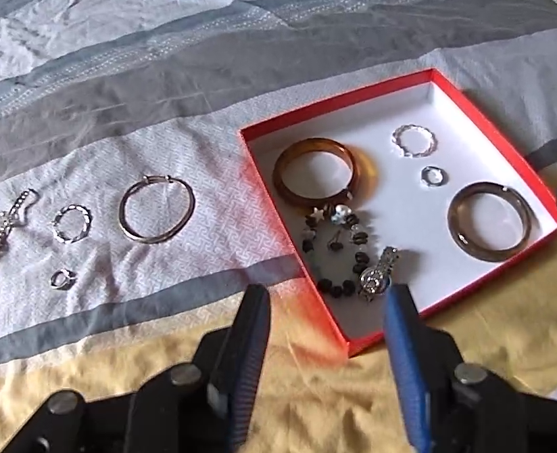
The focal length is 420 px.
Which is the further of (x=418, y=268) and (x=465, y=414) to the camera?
(x=418, y=268)

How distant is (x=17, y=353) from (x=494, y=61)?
0.589m

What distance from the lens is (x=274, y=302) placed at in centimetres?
29.9

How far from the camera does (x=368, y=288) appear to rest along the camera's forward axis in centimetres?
29.5

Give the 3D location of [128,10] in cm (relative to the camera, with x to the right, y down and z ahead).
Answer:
(-26.7, -35.6, 60.6)

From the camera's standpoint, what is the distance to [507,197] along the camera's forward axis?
1.059 ft

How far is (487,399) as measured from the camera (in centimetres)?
7.2

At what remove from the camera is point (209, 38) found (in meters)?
0.513

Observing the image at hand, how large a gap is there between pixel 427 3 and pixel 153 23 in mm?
424

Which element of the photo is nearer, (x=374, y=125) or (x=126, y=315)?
(x=126, y=315)

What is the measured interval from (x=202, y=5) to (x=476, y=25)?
41.9 centimetres

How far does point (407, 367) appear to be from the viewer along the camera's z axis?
9.1 centimetres

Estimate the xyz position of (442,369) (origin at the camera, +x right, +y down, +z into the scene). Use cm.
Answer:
(3.6, 3.3, 8.5)

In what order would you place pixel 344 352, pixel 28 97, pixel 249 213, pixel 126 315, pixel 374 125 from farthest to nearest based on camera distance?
pixel 28 97, pixel 374 125, pixel 249 213, pixel 126 315, pixel 344 352

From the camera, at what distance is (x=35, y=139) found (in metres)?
0.424

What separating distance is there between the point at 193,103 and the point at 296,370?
0.979 feet

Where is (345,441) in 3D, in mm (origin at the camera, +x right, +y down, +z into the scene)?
(39, 140, 240)

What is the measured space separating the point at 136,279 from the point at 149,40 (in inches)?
14.84

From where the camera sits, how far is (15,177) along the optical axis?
390 mm

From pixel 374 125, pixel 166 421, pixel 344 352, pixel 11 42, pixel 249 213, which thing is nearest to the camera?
pixel 166 421

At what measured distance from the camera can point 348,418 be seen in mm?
248

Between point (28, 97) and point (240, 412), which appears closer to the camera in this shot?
point (240, 412)

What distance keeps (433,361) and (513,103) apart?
40.7 cm
